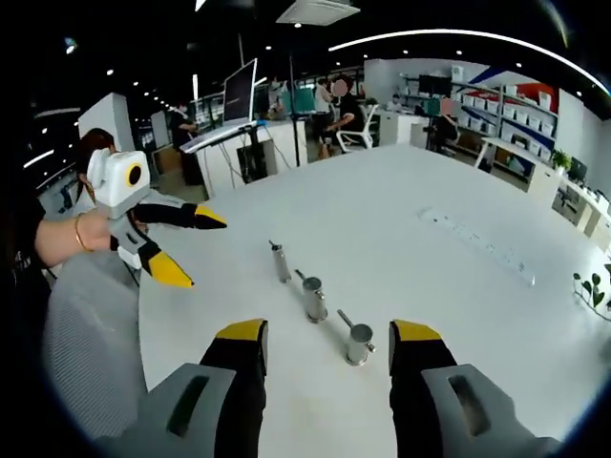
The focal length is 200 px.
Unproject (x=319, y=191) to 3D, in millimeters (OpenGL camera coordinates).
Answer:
(4, 105, -506)

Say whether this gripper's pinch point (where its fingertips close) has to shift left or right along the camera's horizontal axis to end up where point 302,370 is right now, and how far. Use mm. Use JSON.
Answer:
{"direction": "left", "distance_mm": 21}

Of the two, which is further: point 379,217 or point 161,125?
point 161,125

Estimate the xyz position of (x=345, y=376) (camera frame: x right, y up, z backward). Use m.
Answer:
(0.029, -0.150, -0.171)

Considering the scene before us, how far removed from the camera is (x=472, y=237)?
321 mm

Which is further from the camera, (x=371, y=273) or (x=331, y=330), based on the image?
(x=371, y=273)

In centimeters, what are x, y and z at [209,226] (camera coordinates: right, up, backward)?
(-14.0, 0.8, -23.5)

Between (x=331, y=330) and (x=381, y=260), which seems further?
(x=381, y=260)

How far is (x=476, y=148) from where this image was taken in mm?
3197

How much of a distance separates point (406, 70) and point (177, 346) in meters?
6.055

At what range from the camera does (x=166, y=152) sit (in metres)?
3.096

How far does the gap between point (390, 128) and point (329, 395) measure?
342.6 centimetres

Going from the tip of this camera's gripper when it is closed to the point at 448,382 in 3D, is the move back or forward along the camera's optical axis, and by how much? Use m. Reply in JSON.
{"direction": "back", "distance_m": 0.084}

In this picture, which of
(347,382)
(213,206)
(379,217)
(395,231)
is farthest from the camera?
(213,206)

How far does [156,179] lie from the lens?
10.663ft

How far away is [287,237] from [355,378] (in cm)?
26.3

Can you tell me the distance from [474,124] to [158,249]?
5308mm

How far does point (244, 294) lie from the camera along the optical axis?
0.876 feet

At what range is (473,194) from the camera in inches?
18.41

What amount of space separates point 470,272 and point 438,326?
0.124 metres

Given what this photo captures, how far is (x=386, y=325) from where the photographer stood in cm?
21.4

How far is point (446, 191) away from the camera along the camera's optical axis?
0.481 m

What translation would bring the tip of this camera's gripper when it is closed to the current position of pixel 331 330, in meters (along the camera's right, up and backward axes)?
(0.013, -0.053, -0.092)

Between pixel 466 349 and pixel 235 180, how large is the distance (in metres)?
2.107

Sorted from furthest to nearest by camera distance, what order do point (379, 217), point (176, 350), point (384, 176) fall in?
1. point (384, 176)
2. point (379, 217)
3. point (176, 350)

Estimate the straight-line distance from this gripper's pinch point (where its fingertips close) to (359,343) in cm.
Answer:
4.7

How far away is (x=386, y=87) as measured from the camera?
419.5 centimetres
